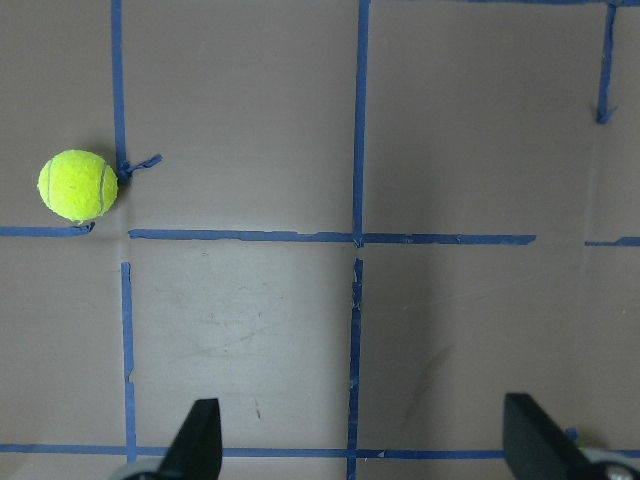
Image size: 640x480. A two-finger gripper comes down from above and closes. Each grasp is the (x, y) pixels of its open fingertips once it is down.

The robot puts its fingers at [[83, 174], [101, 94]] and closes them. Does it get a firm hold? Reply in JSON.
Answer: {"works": false, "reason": "finger_hits_object"}

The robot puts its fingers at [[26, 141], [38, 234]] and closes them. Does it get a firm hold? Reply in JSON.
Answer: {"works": false, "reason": "misses"}

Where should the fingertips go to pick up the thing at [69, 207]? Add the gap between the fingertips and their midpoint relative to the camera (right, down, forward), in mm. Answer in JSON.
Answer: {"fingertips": [[79, 139], [89, 232]], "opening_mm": 88, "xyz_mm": [-227, -50, 438]}

